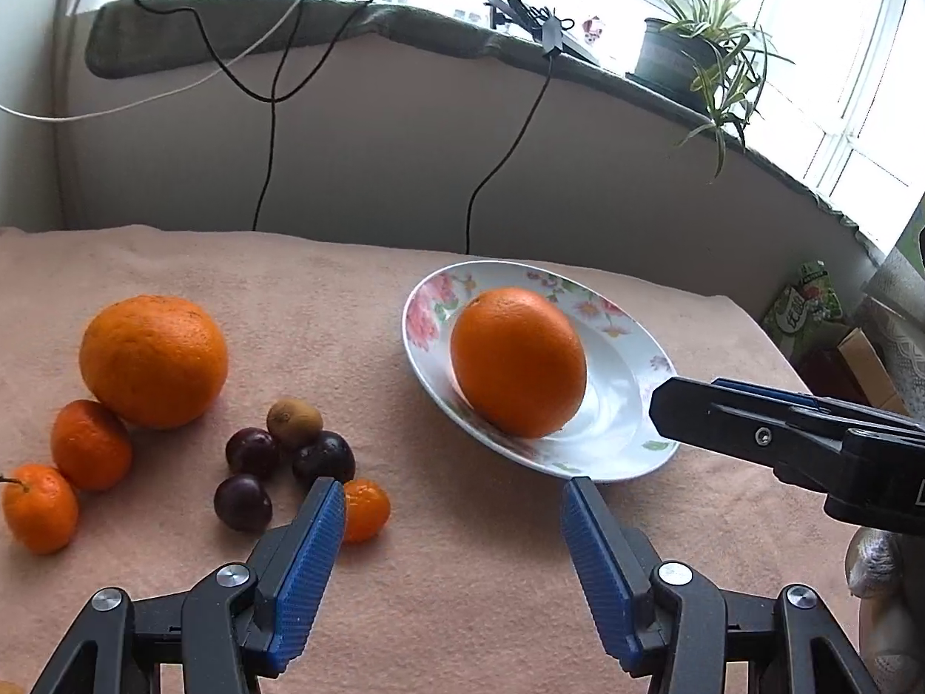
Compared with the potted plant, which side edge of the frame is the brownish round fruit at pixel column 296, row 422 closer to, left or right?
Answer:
Left
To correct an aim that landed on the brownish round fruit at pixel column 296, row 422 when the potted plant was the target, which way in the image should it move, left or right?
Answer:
Right
